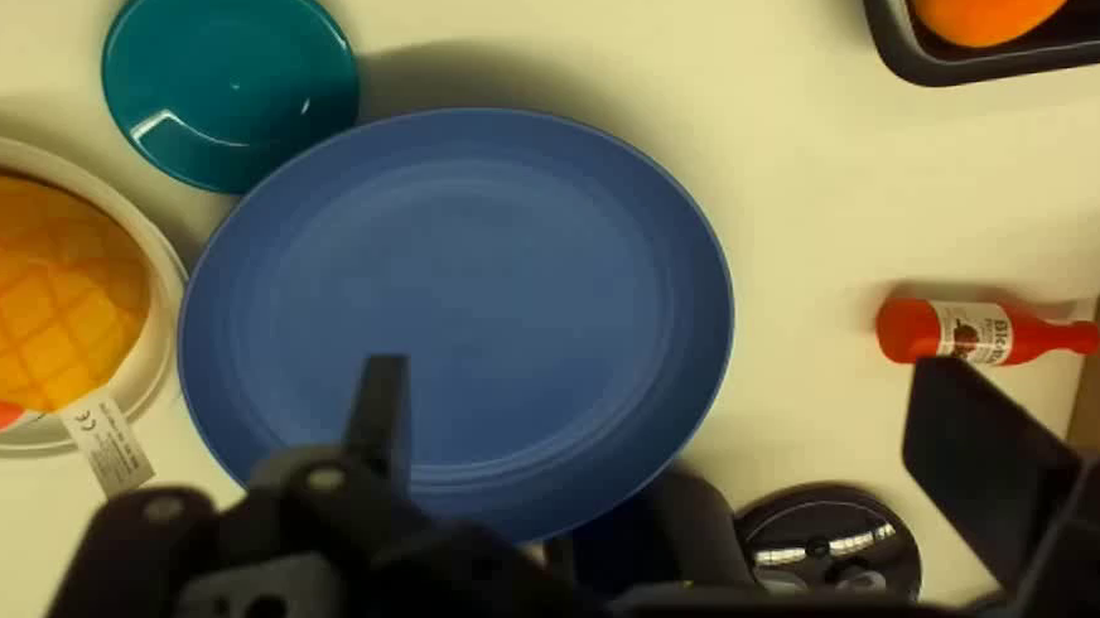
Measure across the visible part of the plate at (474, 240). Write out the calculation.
Physical span ≈ 24.4 cm
Edges: (201, 256), (723, 369)
Span in pixels = √((723 - 201)² + (369 - 256)²) = 534 px
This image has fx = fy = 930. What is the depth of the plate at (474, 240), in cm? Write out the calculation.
Distance from the camera = focal length · physical span / span in pixels = 930 · 24.4 / 534 = 42.5 cm
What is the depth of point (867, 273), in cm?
46.3
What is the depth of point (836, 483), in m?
0.540
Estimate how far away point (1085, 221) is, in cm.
45.9
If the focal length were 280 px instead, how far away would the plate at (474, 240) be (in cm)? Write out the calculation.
Distance from the camera = focal length · physical span / span in pixels = 280 · 24.4 / 534 = 12.8 cm
